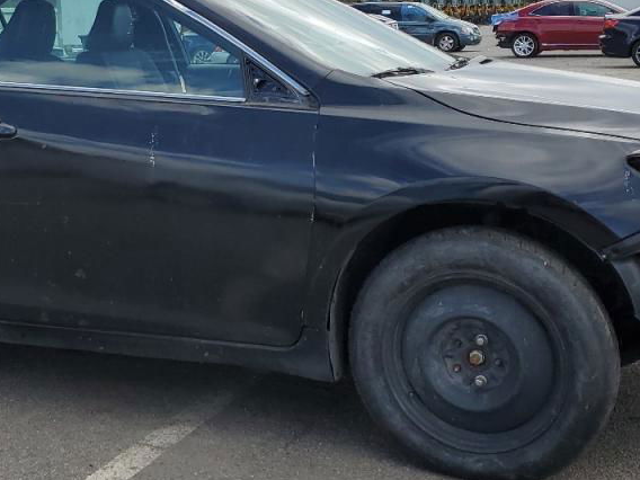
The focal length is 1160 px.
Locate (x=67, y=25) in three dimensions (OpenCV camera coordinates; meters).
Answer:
(-0.89, -0.76, 4.04)

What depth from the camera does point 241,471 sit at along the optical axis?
3.73m

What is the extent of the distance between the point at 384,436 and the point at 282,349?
49 centimetres

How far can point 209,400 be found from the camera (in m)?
4.40

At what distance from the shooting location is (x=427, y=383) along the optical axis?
3.72 m

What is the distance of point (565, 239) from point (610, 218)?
0.76 feet

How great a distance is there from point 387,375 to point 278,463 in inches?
18.0

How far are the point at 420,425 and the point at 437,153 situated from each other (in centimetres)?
86

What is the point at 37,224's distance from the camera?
3.91m

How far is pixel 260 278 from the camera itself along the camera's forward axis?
12.3ft

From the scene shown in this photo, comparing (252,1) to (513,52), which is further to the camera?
(513,52)

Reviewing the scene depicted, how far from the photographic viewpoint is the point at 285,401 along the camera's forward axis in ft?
14.4

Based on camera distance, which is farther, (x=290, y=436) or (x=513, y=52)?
(x=513, y=52)

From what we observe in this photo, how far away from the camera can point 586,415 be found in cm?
356

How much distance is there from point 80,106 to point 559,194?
1.58 m

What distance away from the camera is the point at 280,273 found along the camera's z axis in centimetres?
373

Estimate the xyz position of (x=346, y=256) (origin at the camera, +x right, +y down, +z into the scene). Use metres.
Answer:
(0.08, 0.05, 3.68)

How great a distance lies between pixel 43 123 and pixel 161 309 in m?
0.76

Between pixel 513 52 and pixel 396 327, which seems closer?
pixel 396 327

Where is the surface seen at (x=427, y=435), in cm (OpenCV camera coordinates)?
(33, 61, 373)

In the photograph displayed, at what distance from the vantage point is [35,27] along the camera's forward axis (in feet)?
13.3
